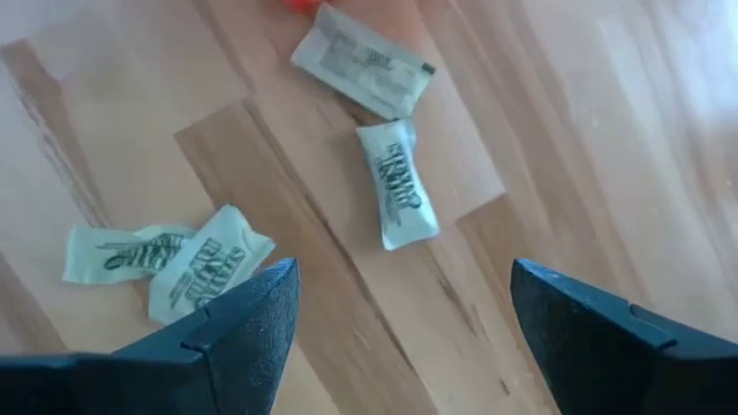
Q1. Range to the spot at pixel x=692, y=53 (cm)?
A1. Its depth is about 21.2cm.

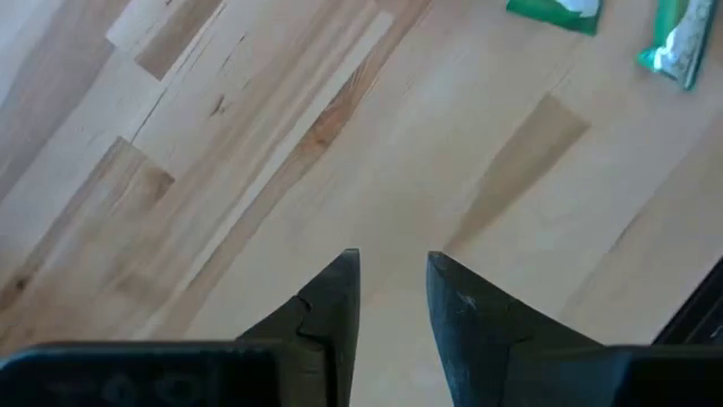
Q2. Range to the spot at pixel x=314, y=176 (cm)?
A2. Its depth is about 21.0cm.

